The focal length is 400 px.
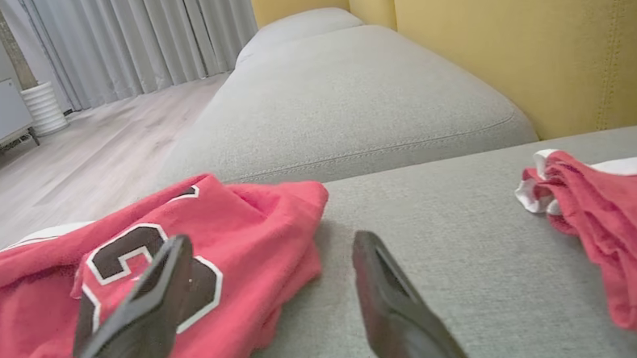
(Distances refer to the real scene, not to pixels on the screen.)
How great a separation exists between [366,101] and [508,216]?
1.208ft

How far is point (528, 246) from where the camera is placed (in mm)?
252

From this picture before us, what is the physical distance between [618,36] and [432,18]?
0.60 metres

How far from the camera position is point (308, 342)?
0.668 ft

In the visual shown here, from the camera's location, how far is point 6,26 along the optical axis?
8.700 ft

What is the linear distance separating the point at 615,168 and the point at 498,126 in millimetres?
293

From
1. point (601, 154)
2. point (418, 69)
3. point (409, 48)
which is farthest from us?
point (409, 48)

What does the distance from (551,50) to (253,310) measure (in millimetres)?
526

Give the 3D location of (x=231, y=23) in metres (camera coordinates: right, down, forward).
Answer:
(-0.732, -1.291, 3.367)

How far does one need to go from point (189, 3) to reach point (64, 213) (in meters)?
2.44

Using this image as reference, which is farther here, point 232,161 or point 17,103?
point 17,103

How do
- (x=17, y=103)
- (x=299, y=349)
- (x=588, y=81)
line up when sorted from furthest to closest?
(x=17, y=103), (x=588, y=81), (x=299, y=349)

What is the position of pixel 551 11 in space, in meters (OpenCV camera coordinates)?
(0.280, -0.201, 0.532)

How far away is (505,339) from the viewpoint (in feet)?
0.64

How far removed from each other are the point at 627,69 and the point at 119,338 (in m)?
0.57

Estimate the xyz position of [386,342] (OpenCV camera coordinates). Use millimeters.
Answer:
(14, 34, 83)

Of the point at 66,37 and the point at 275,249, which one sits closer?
the point at 275,249

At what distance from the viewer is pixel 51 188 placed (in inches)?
67.98

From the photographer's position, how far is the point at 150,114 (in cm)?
262.5

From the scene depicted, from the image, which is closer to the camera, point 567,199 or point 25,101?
point 567,199

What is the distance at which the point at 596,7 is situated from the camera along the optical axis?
470mm

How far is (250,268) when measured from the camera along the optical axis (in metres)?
0.20

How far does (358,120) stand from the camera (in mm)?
577
